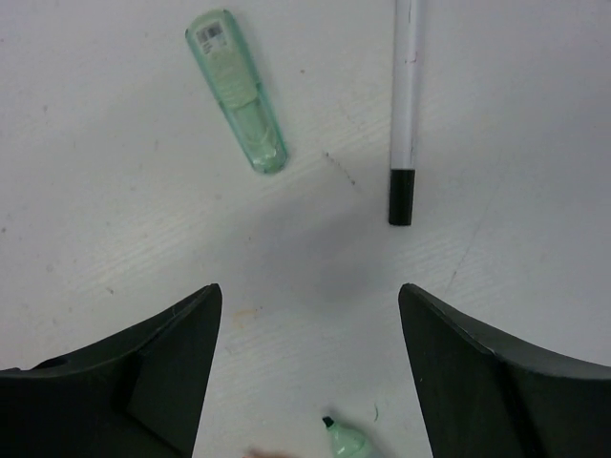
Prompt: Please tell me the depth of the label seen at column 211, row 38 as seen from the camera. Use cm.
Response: It's roughly 19.0 cm from the lens.

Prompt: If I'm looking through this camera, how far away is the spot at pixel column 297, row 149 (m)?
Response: 0.206 m or so.

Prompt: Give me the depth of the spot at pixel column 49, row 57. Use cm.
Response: Looks like 20.7 cm.

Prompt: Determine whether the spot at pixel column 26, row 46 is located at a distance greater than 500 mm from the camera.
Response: no

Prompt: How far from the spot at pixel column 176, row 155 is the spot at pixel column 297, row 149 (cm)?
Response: Around 6.9 cm, point to point.

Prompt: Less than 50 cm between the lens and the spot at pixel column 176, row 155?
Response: yes

